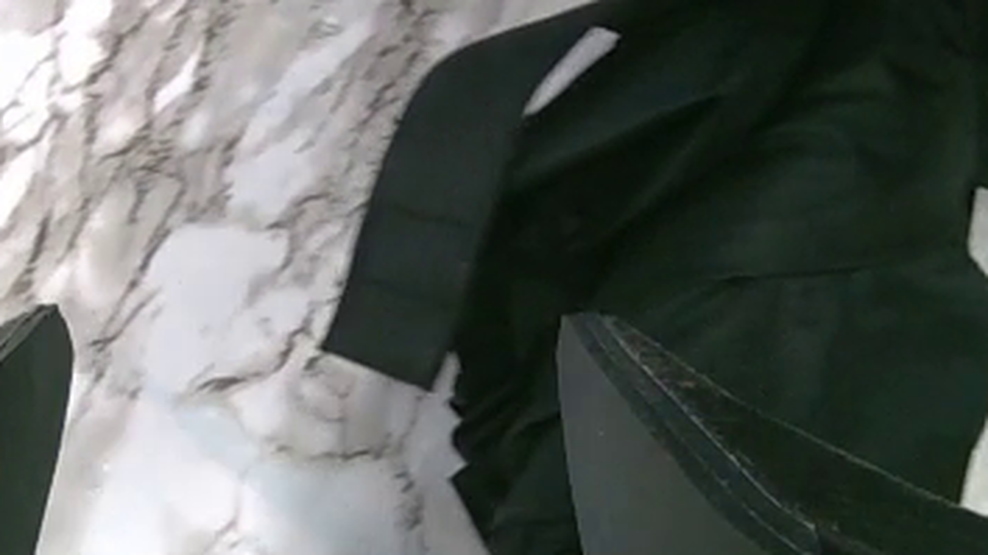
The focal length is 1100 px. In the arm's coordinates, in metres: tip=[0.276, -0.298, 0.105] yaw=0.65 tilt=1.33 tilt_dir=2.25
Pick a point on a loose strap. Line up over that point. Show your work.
Loose strap: pixel (431, 210)
Where the gripper would land: (393, 483)
Gap right in the picture ~ 0.013 m
Gap up in the picture ~ 0.033 m
Picture right, in the arm's axes = (cos(yaw), sin(yaw)) = (cos(0.65), sin(0.65)) = (0.796, 0.605)
Picture up, in the arm's axes = (-sin(yaw), cos(yaw)) = (-0.605, 0.796)
Move = gap right * picture right + gap up * picture up = 0.013 * (0.796, 0.605) + 0.033 * (-0.605, 0.796) = (-0.010, 0.034) m
Target = tip + move = (0.276, -0.298) + (-0.010, 0.034) = (0.266, -0.264) m
Length of the move = sqrt((-0.010)**2 + 0.034**2) = 0.035 m
Already lined up (within 0.02 m)? 0.035 >= 0.02, so no
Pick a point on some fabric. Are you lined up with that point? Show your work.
Fabric: pixel (780, 224)
Where the gripper would land: (393, 483)
Gap right in the picture ~ 0.069 m
Gap up in the picture ~ 0.025 m
Picture right, in the arm's axes = (cos(yaw), sin(yaw)) = (cos(0.65), sin(0.65)) = (0.796, 0.605)
Picture up, in the arm's axes = (-sin(yaw), cos(yaw)) = (-0.605, 0.796)
Move = gap right * picture right + gap up * picture up = 0.069 * (0.796, 0.605) + 0.025 * (-0.605, 0.796) = (0.040, 0.062) m
Target = tip + move = (0.276, -0.298) + (0.040, 0.062) = (0.316, -0.236) m
Length of the move = sqrt(0.040**2 + 0.062**2) = 0.074 m
Lined up (within 0.02 m)? 0.074 >= 0.02, so no
